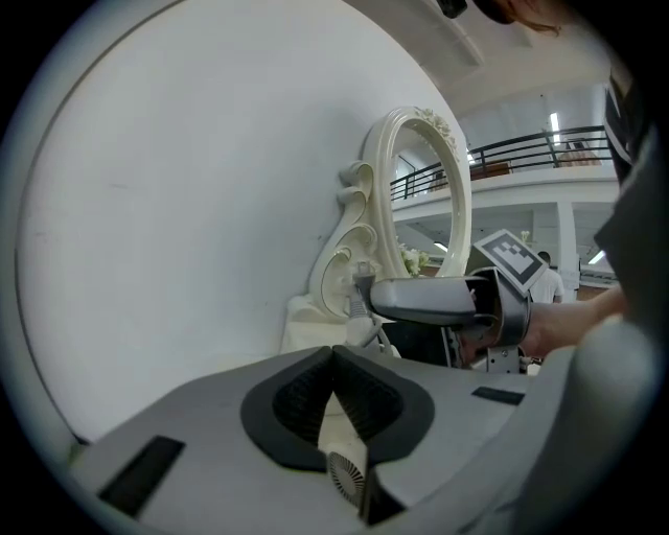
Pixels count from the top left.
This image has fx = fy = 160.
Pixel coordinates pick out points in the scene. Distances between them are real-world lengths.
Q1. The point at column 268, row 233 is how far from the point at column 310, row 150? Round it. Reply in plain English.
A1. distance from the point at column 310, row 150 to the point at column 268, row 233 is roughly 19 cm

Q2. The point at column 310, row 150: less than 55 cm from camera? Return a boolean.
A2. true

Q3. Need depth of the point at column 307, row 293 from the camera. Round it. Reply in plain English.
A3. The camera sees the point at column 307, row 293 at a depth of 30 cm.

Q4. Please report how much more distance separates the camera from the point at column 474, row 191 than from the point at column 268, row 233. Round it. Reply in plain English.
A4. The camera's distance to the point at column 474, row 191 is greater than its distance to the point at column 268, row 233 by 167 cm.

